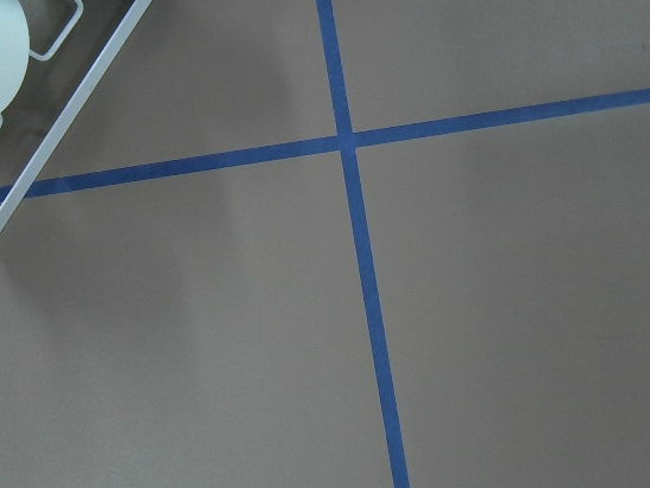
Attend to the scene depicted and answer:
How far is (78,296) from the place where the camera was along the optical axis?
35.5 cm

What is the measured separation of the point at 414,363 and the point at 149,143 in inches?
8.71

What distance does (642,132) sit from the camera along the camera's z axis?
1.174ft

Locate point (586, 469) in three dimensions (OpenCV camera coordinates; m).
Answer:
(0.170, 0.146, 0.347)

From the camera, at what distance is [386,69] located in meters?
0.36

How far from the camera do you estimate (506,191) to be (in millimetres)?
357

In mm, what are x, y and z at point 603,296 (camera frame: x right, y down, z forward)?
(181, 34, 353)

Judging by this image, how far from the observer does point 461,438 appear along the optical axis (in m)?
0.35

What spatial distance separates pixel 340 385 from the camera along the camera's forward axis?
1.152 feet

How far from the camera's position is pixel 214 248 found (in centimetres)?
35.6

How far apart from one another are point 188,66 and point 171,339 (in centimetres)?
17.6

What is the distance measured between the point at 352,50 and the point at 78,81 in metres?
0.18

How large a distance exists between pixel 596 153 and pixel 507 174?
0.06 meters

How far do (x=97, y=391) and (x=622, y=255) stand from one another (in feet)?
1.15

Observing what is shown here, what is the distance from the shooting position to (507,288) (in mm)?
353

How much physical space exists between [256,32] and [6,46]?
0.15 metres

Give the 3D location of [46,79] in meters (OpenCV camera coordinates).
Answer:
(-0.177, -0.105, 0.359)

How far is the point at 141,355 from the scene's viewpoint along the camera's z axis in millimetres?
353
